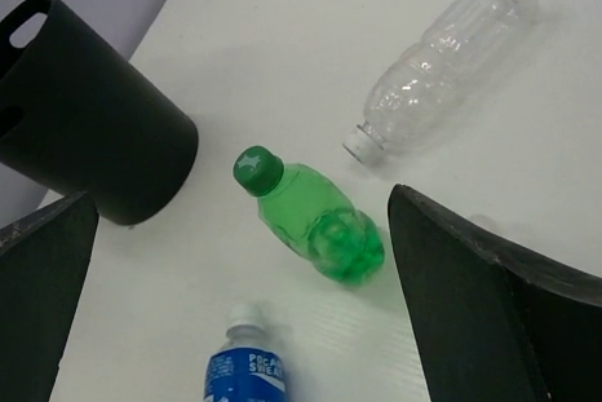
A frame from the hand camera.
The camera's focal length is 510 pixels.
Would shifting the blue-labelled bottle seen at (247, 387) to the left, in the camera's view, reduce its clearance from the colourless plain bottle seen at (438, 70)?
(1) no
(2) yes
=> 1
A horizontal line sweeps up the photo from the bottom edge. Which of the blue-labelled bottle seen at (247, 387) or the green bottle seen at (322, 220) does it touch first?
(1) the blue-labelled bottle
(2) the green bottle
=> 1
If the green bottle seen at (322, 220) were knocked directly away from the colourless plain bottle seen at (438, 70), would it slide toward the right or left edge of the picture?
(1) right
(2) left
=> 2
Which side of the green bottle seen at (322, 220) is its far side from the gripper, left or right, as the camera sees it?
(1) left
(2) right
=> 2
